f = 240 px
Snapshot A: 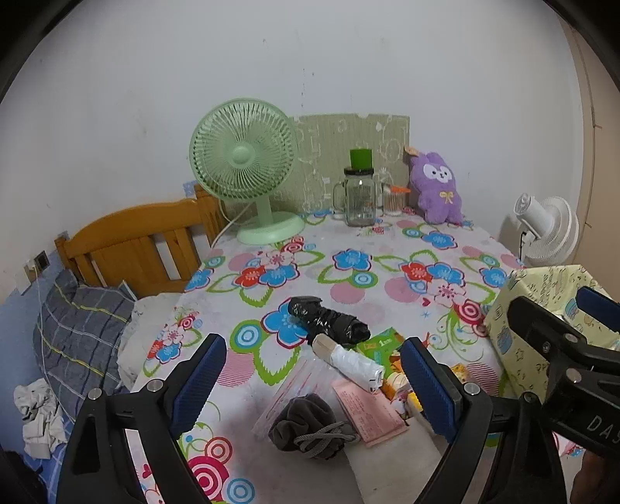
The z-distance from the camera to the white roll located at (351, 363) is twenty-three centimetres.
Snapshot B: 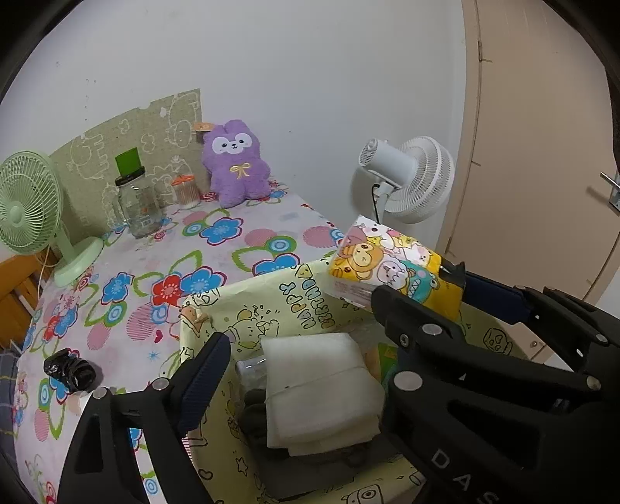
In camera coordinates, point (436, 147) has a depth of fifty-five centimetres.
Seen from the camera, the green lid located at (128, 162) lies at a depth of thirty-three centimetres.
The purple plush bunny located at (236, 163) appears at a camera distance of forty-six centimetres.
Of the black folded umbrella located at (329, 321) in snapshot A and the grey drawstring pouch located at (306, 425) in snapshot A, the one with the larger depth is the black folded umbrella.
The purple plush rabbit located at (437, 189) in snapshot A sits fifty-four centimetres from the camera.
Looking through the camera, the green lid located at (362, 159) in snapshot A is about fifty centimetres away.
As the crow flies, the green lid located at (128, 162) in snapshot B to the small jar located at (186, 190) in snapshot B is sixteen centimetres.
